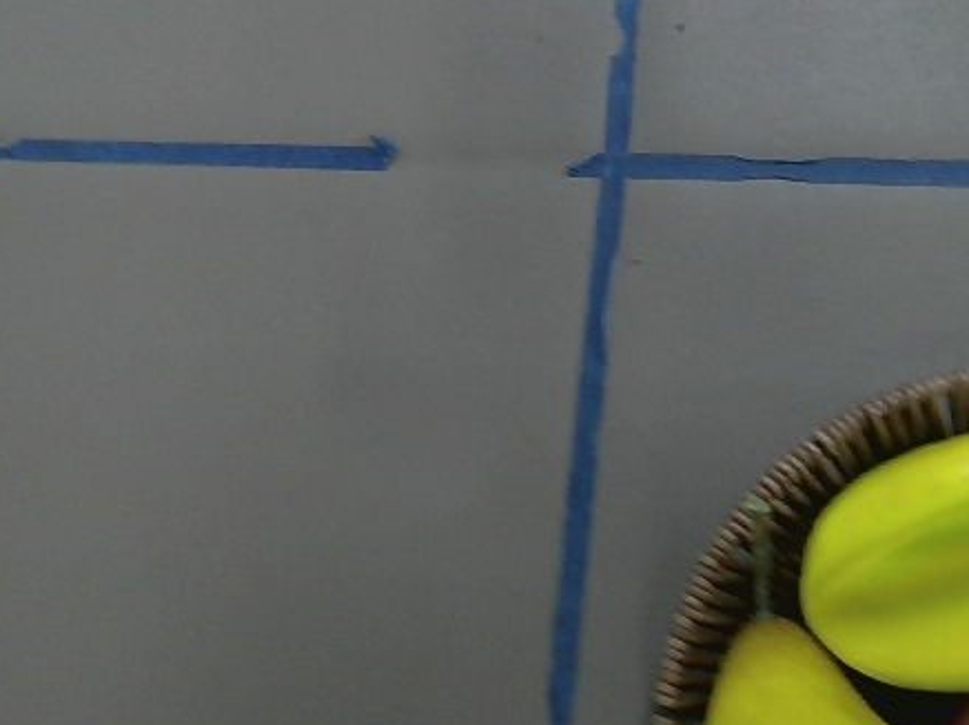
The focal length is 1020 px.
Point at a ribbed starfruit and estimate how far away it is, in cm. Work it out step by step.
Pixel: (947, 577)
Opposite edges: (950, 439), (956, 689)
Span in the image = √((956 - 950)² + (689 - 439)²) = 250 px
True span ≈ 6.9 cm
Distance = focal length · true span / span in the image = 1020 · 6.9 / 250 = 28.2 cm
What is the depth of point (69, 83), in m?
0.44
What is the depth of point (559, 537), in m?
0.36
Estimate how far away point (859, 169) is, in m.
0.37
